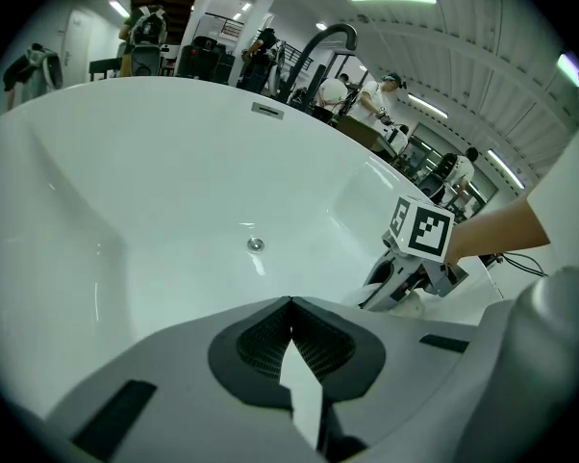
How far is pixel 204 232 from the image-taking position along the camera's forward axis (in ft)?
1.504

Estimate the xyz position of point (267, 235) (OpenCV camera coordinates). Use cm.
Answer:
(-8.8, 1.6, 58.6)

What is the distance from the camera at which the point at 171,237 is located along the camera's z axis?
0.387m

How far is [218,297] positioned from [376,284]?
0.379m

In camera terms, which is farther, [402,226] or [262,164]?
[262,164]

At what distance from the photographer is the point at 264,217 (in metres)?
0.603

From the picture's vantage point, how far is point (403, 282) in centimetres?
17.3

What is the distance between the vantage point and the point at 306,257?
599 mm

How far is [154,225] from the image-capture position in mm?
346

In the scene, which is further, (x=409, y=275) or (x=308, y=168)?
(x=308, y=168)

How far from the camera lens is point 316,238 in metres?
0.705

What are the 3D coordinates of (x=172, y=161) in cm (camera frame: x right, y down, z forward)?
(-30.3, -18.0, 29.2)

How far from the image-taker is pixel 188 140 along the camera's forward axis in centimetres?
28.6

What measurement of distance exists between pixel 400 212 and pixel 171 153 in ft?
1.637

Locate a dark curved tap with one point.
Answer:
[320,36]

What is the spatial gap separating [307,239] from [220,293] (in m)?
0.434

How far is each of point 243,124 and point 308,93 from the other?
2985mm

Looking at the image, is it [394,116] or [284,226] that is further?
[394,116]
